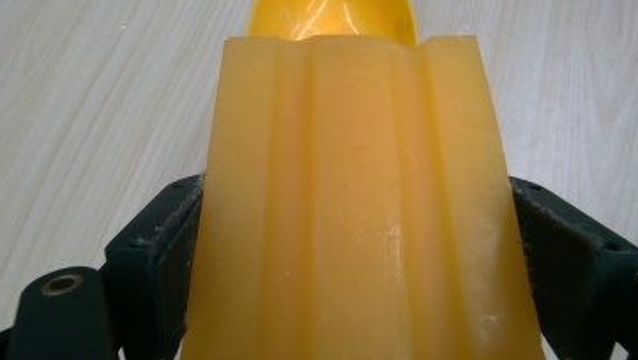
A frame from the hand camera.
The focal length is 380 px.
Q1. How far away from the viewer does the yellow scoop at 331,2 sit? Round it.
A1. Estimated at 23 cm.

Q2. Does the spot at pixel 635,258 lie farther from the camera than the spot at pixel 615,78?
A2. Nope

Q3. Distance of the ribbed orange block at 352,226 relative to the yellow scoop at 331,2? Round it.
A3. That's roughly 19 cm.

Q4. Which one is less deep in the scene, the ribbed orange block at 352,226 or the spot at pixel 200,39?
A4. It looks like the ribbed orange block at 352,226 is nearer.

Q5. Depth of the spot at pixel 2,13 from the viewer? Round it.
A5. It's about 27 cm away.

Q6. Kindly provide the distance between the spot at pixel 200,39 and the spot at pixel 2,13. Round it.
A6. It's about 15 cm.

